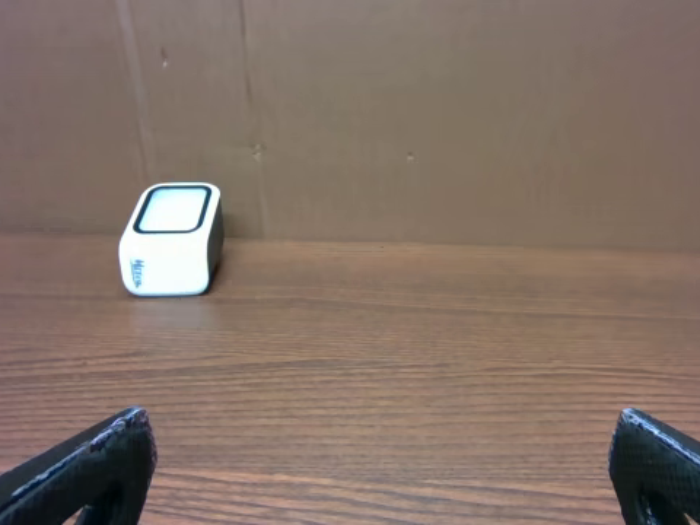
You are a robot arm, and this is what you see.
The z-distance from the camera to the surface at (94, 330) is 46 centimetres.
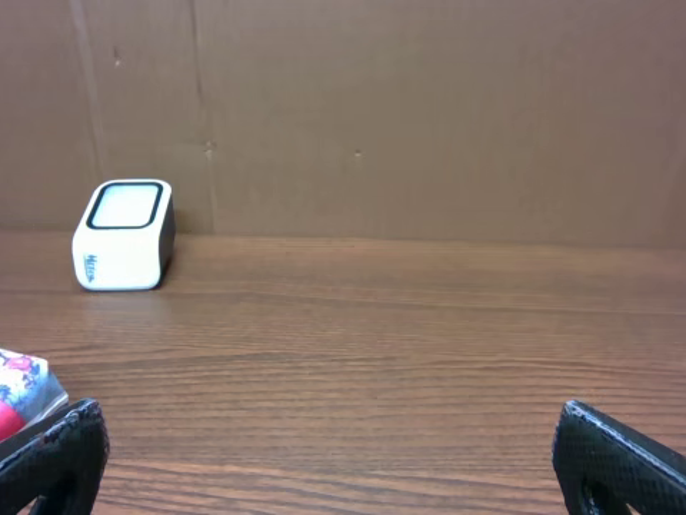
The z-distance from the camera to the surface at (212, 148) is 60 centimetres.
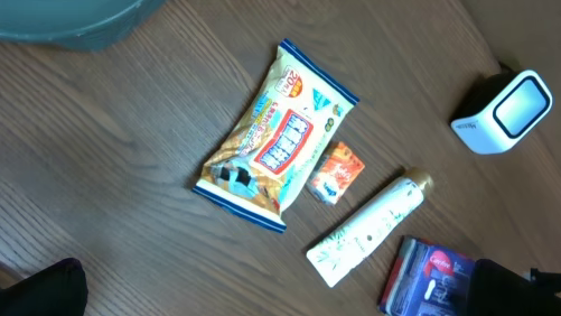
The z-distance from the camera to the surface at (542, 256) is 73 centimetres.
